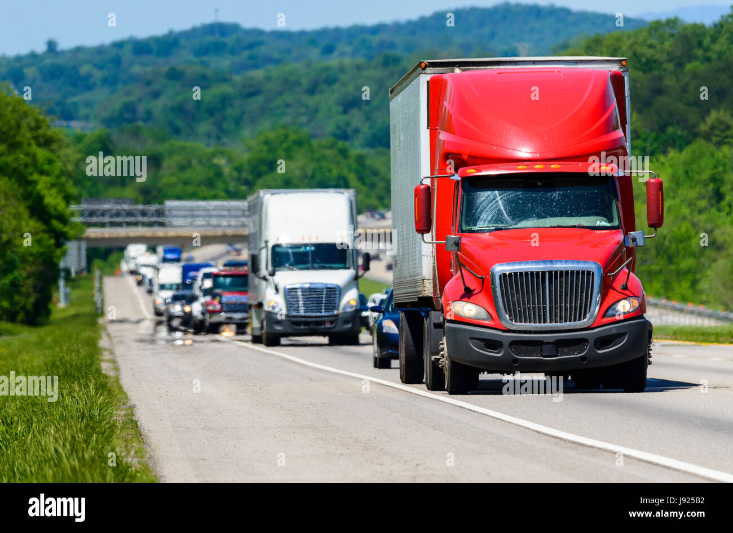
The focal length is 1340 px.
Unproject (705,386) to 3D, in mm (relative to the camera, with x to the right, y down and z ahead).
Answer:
(4592, 1622, 18156)

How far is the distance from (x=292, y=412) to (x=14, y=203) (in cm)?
5497

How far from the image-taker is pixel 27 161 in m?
75.4

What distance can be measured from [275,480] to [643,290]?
7.13 meters

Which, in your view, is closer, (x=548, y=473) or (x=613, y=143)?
(x=548, y=473)

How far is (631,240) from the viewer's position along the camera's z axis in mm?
15609

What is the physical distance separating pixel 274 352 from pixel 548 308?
657 inches

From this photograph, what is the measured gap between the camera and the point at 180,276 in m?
79.5

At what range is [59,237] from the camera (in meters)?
77.6

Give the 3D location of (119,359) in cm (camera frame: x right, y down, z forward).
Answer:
(-546, 205, 2967)

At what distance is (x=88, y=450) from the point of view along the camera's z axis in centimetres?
993

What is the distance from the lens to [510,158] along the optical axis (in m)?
15.9

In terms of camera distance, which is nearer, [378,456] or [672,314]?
[378,456]

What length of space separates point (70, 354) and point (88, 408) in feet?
46.2

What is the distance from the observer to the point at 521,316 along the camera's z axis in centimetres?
1502

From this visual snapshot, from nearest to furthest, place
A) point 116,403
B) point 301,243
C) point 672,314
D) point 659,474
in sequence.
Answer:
point 659,474 → point 116,403 → point 301,243 → point 672,314

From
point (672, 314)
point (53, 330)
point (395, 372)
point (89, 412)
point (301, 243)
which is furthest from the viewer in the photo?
point (672, 314)

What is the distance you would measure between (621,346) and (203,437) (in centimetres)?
517

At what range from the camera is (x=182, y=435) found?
41.7 feet

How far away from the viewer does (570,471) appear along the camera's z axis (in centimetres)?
950

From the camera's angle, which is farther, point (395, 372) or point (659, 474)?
point (395, 372)

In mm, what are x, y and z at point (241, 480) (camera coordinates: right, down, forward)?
(-880, 1501, 9406)

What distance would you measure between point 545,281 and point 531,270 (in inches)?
8.2
